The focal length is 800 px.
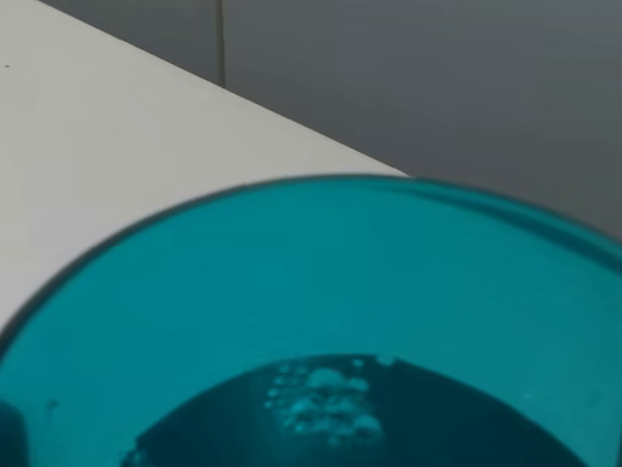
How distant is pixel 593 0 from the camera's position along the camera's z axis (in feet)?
1.060

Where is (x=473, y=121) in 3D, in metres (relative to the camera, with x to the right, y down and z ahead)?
(0.078, -0.054, 0.390)

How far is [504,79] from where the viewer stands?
367 millimetres

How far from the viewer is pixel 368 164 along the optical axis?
289 millimetres

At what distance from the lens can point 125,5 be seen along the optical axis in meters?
0.483

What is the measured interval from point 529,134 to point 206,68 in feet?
0.649

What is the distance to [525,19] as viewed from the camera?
1.129 feet

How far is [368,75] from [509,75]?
7.7 cm

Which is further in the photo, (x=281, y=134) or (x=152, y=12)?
(x=152, y=12)

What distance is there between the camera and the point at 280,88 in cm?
45.3

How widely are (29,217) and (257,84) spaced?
0.730 feet

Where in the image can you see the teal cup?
(315,306)

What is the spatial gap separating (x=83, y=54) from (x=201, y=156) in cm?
9.4

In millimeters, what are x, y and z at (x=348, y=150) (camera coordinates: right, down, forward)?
(14, -31, 295)

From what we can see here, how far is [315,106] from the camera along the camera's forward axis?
1.461ft

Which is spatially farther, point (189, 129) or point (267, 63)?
point (267, 63)

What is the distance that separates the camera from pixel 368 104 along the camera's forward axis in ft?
1.385
